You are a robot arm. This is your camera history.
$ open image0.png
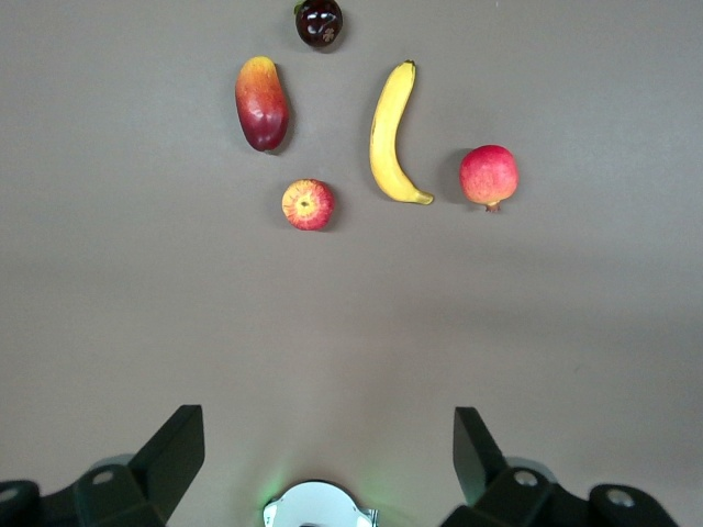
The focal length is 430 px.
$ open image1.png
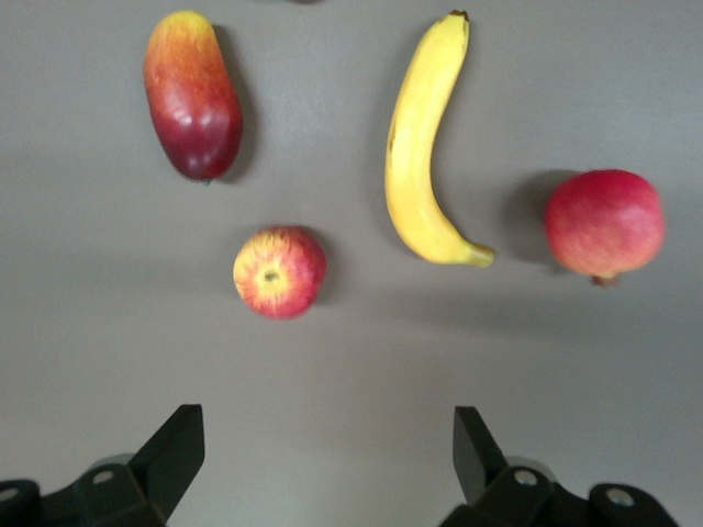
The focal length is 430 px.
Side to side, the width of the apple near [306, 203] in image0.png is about 2.8 inches.
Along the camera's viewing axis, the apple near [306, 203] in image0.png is 22.5 inches out.
